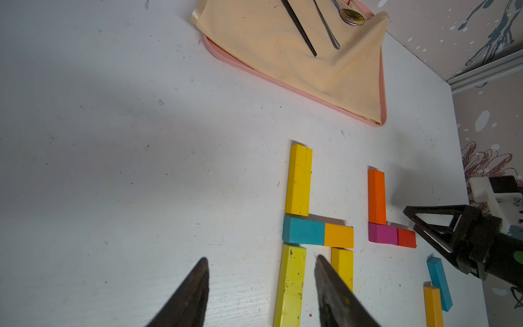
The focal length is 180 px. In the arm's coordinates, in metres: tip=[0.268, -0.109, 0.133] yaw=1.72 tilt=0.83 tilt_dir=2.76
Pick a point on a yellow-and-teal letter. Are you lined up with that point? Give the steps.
Yellow-and-teal letter: at (302, 232)
Where the gripper would land if it went straight down: (206, 232)
Gap right in the image ≈ 0.118 m
Gap up in the image ≈ -0.006 m
Image right, in the arm's axes = (cos(yaw), sin(yaw)) = (cos(1.72), sin(1.72)) = (-0.149, 0.989)
Image up, in the arm's axes = (-sin(yaw), cos(yaw)) = (-0.989, -0.149)
Move = gap right × image right + gap up × image up = 0.118 × (-0.149, 0.989) + (-0.006) × (-0.989, -0.149) = (-0.012, 0.118) m
Goal = tip + move = (0.268, -0.109) + (-0.012, 0.118) = (0.256, 0.009) m
Length of the move = √((-0.012)² + 0.118²) = 0.119 m
Lined up (within 0.02 m)? 0.119 ≥ 0.02, so no
